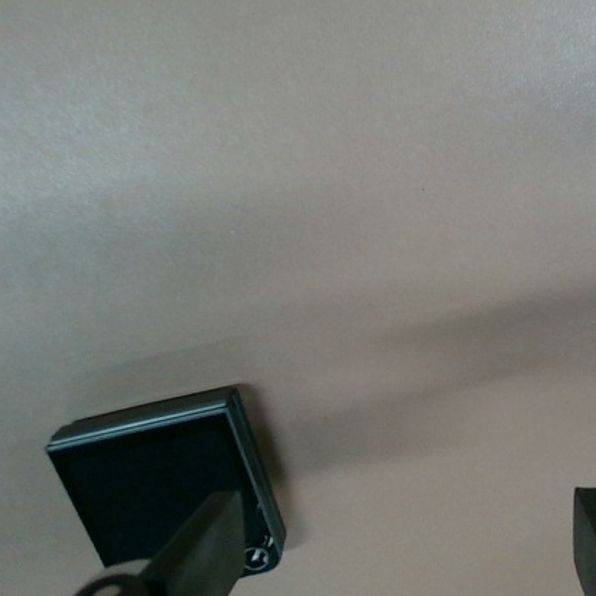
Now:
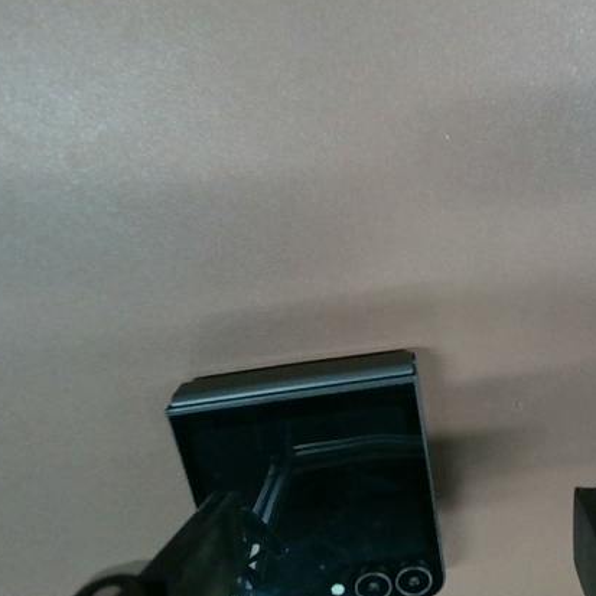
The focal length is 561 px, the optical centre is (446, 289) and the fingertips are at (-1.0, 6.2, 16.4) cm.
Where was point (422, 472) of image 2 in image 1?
[245, 476]
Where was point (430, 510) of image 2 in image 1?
[256, 503]
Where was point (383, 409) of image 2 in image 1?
[205, 433]
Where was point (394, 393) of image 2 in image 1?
[212, 422]
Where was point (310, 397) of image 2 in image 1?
[151, 429]
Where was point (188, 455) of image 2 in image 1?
[67, 478]
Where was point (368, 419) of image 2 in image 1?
[197, 441]
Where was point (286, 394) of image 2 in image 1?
[134, 429]
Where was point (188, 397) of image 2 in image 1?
[62, 437]
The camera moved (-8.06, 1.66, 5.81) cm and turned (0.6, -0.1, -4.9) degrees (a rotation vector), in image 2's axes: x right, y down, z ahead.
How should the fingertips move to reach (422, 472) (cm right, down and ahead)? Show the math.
In image 1: (245, 476)
Lens distortion: small
Without the rotation = (245, 476) rotated by (-0.6, 0.1, 4.9) degrees = (230, 465)
Disparity in x = 230 − 422 = -192 px
Pixels from centre = 230 − 446 = -216 px
Depth = (focal length × move right − pixels from centre × move ahead) / disparity = (561 × (-8.06) − (-216) × 5.81) / (-192) = (-4521.66 − (-1254.96)) / (-192) = -3266.7 / (-192) = 17.0 cm
Right of the camera = (x − centre x) × depth / focal length = (422 − 446) × 17.0 / 561 = -0.7 cm
Down from the camera = (y − centre y) × depth / focal length = (472 − 289) × 17.0 / 561 = 5.5 cm
From the fingertips = (right, down, depth) − fingertips = (-0.7, 5.5, 17.0) − (-1.0, 6.2, 16.4) = (0.3, -0.7, 0.6) cm
Would closing now pinch that exact spot? maybe
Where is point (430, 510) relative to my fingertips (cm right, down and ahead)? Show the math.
In image 1: (256, 503)
Lens distortion: small
Without the rotation = (256, 503) rotated by (-0.6, 0.1, 4.9) degrees = (238, 493)
Disparity in x = 238 − 430 = -192 px
Pixels from centre = 238 − 446 = -208 px
Depth = (focal length × move right − pixels from centre × move ahead) / disparity = (561 × (-8.06) − (-208) × 5.81) / (-192) = (-4521.66 − (-1208.48)) / (-192) = -3313.18 / (-192) = 17.3 cm
Right of the camera = (x − centre x) × depth / focal length = (430 − 446) × 17.3 / 561 = -0.5 cm
Down from the camera = (y − centre y) × depth / focal length = (510 − 289) × 17.3 / 561 = 6.8 cm
From the fingertips = (right, down, depth) − fingertips = (-0.5, 6.8, 17.3) − (-1.0, 6.2, 16.4) = (0.5, 0.6, 0.9) cm
Would closing now pinch that exact spot? maybe
